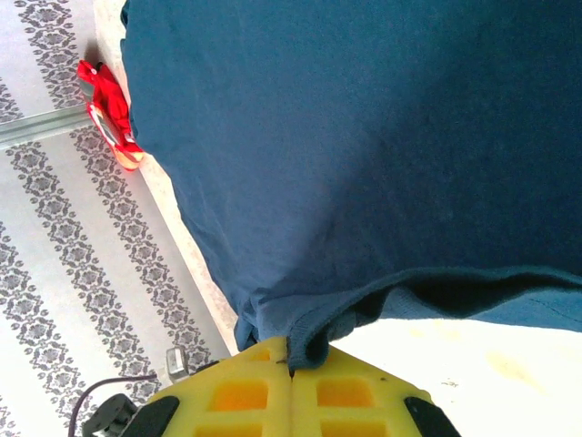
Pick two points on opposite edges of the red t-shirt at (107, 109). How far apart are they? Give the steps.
True span: about 24.1 cm
Opposite edges: (89, 62), (131, 169)
Span in pixels = sqrt((131 - 89)^2 + (169 - 62)^2) = 115 px
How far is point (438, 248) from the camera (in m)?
0.173
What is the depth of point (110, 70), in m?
0.660
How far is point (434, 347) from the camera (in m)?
0.228
